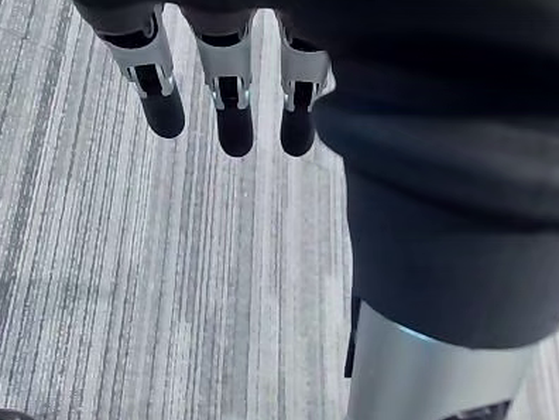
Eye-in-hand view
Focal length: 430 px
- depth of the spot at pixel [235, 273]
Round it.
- That's 20 inches.
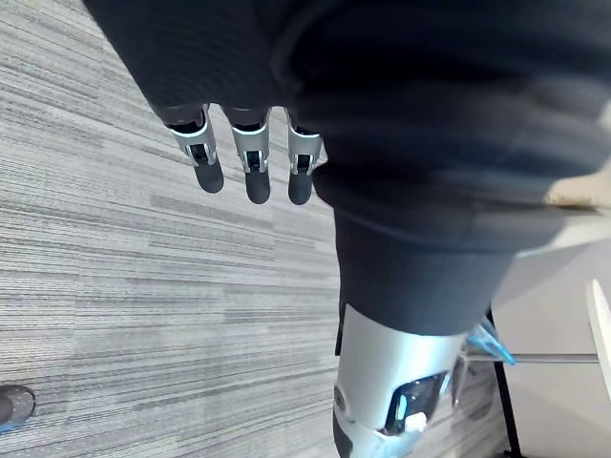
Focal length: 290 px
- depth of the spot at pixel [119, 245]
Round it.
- That's 23 inches.
